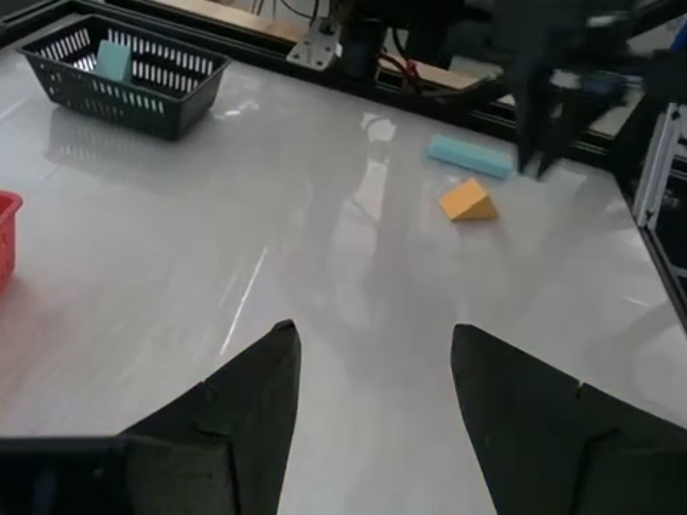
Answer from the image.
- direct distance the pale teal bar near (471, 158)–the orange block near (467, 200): 8.8 centimeters
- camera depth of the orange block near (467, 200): 44.7 centimeters
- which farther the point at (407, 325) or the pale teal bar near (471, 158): the pale teal bar near (471, 158)
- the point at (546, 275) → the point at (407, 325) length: 16.0 centimeters
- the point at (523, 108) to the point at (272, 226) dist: 20.7 centimeters
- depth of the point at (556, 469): 6.6 centimeters
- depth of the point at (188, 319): 30.3 centimeters
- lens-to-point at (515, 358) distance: 8.5 centimeters
